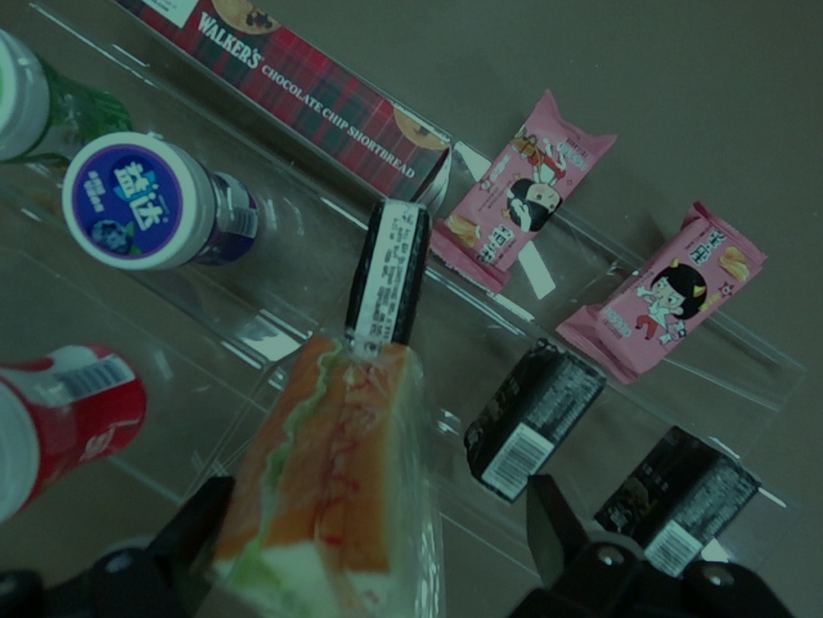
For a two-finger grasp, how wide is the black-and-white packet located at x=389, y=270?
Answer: about 3.0cm
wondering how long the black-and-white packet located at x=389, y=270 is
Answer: about 6.7cm
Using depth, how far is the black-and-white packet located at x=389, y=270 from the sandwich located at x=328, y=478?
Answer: about 10.6cm
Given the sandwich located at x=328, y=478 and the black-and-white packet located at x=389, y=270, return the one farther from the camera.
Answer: the black-and-white packet
